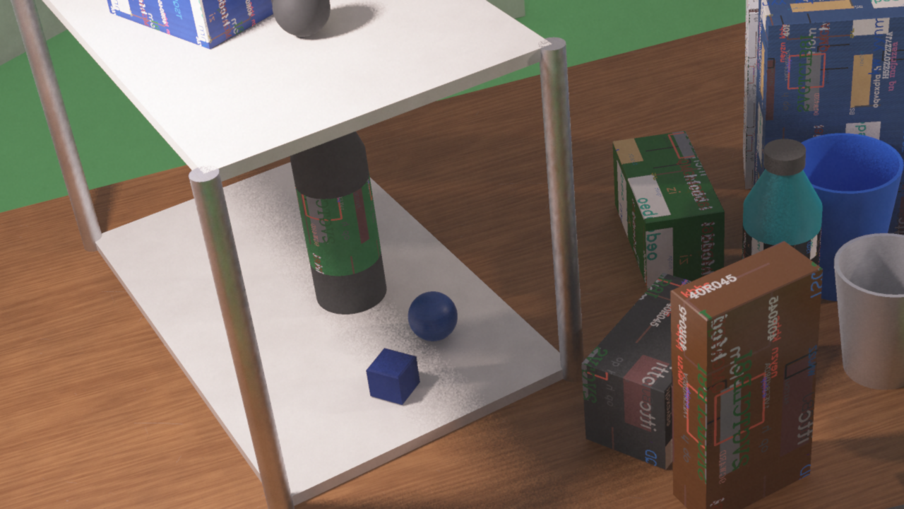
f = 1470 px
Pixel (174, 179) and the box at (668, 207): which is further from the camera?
pixel (174, 179)
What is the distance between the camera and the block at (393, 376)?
43.6 inches
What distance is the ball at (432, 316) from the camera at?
45.5 inches
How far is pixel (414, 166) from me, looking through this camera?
55.7 inches
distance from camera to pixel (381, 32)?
40.0 inches
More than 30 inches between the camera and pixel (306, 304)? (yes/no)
yes
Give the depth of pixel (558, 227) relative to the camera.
41.6 inches
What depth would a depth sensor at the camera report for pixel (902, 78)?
45.5 inches
